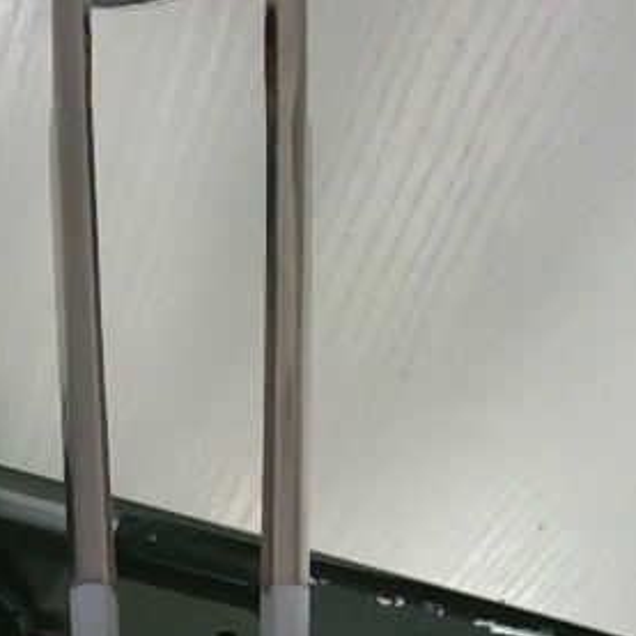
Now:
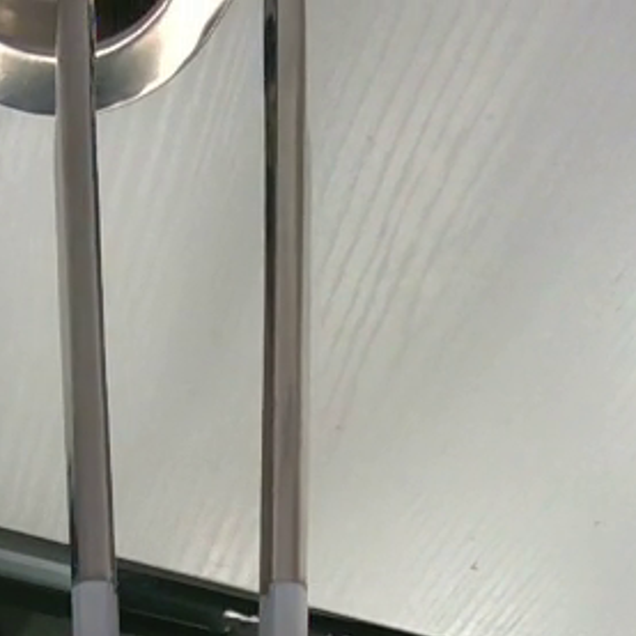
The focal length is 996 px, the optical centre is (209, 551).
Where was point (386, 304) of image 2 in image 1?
[466, 234]
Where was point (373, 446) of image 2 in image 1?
[440, 393]
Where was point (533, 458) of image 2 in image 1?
[616, 409]
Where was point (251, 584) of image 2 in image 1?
hidden
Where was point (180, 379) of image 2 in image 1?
[232, 316]
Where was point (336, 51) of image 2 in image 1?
out of view
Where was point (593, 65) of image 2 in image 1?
out of view
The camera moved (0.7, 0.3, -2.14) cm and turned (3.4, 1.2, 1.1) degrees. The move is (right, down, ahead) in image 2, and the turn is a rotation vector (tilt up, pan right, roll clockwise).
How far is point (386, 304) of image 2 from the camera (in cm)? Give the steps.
Same point in image 1: (466, 234)
Lens distortion: small
With the camera's turn undone = (466, 234) rotated by (-3.4, -1.2, -1.1) degrees = (434, 295)
Shift in x = 434 - 386 = 48 px
Pixels from centre = 434 - 209 = 225 px
Depth = (focal length * move right - pixels from centre * move ahead) / shift = (996 * 0.7 - 225 * (-2.14)) / 48 = (697.2 - (-481.5)) / 48 = 1178.7 / 48 = 24.6 cm
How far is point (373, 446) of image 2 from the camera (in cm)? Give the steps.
Same point in image 1: (440, 393)
Lens distortion: small
With the camera's turn undone = (440, 393) rotated by (-3.4, -1.2, -1.1) degrees = (414, 450)
Shift in x = 414 - 373 = 41 px
Pixels from centre = 414 - 209 = 205 px
Depth = (focal length * move right - pixels from centre * move ahead) / shift = (996 * 0.7 - 205 * (-2.14)) / 41 = (697.2 - (-438.7)) / 41 = 1135.9 / 41 = 27.7 cm
